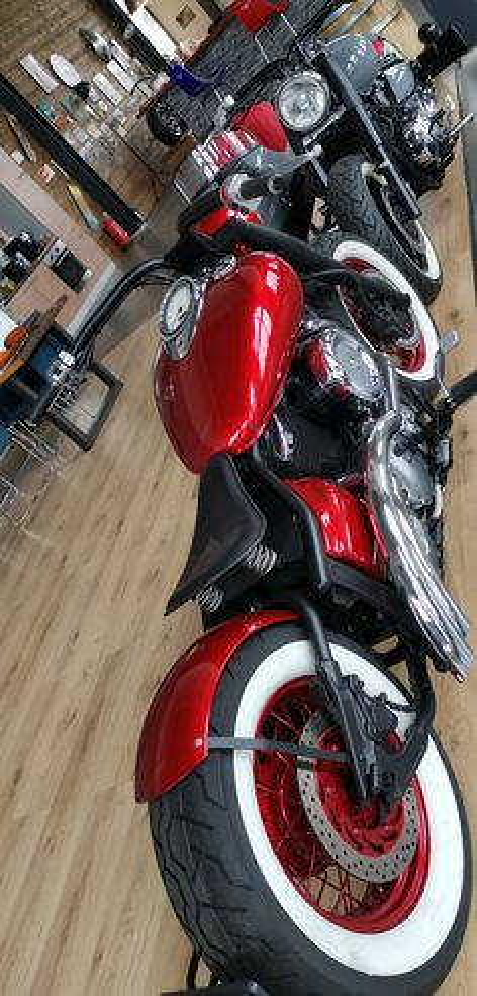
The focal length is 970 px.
In the real world, the longest dimension of the brake rotor is about 0.30 m.
The real width of the front wheel at (312, 843) is roughly 0.61 m.
From one end to the other, the red fuel tank at (231, 360) is roughly 0.45 m.
At its longest, the red wheel rim at (304, 841) measures roughly 0.45 m.
